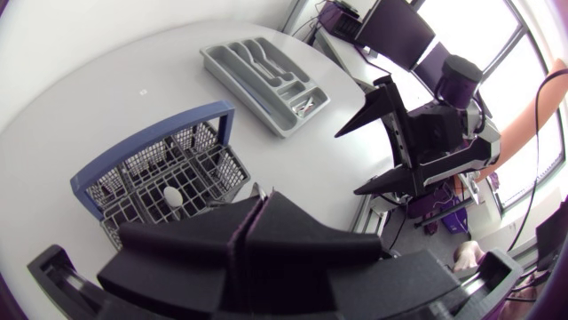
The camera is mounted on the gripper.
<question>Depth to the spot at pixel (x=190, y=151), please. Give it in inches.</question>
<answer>The camera is 11.1 in from the spot at pixel (x=190, y=151).</answer>
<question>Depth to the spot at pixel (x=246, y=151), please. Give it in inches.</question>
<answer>The camera is 17.9 in from the spot at pixel (x=246, y=151).</answer>
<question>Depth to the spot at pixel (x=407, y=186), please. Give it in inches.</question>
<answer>The camera is 8.4 in from the spot at pixel (x=407, y=186).</answer>
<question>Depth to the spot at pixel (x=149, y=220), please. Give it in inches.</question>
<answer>The camera is 7.9 in from the spot at pixel (x=149, y=220).</answer>
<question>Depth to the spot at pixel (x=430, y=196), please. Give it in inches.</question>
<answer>The camera is 51.1 in from the spot at pixel (x=430, y=196).</answer>
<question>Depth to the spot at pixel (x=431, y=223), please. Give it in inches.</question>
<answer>The camera is 62.9 in from the spot at pixel (x=431, y=223).</answer>
